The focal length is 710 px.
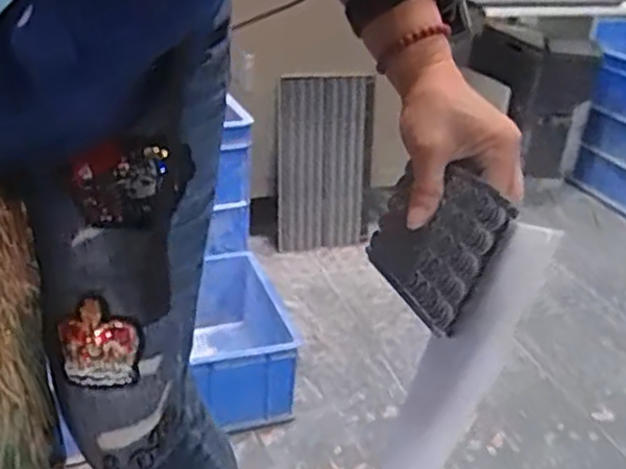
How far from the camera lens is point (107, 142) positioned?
550 mm

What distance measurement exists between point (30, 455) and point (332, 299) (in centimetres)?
122.0

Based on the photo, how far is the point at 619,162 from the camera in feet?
7.606

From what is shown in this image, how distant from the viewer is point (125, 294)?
56.5 cm

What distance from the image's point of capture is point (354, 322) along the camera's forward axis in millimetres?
1636

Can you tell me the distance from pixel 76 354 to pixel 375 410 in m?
0.868

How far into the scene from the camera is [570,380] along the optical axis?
59.36 inches

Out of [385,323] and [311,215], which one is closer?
[385,323]

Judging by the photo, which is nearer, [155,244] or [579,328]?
[155,244]

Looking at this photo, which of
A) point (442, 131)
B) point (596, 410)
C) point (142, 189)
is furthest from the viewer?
point (596, 410)

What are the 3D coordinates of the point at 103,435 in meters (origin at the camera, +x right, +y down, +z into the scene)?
(-0.171, 0.165, 0.579)

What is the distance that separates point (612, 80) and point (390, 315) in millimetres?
1275

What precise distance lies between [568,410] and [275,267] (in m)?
0.806

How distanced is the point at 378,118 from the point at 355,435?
0.897 meters

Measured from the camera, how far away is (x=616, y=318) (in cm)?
176.2

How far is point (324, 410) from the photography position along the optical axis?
4.430 ft

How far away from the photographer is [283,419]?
130.9 centimetres

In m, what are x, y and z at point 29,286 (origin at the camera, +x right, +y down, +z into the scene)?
(-0.230, 0.042, 0.571)

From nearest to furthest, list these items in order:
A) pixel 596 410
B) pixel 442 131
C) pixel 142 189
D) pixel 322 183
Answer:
pixel 442 131 < pixel 142 189 < pixel 596 410 < pixel 322 183

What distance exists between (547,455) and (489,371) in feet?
3.167

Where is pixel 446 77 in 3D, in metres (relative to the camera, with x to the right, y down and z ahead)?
(0.091, -0.107, 0.483)

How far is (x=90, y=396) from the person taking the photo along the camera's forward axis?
1.917 ft

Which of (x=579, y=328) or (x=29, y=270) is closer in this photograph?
(x=29, y=270)
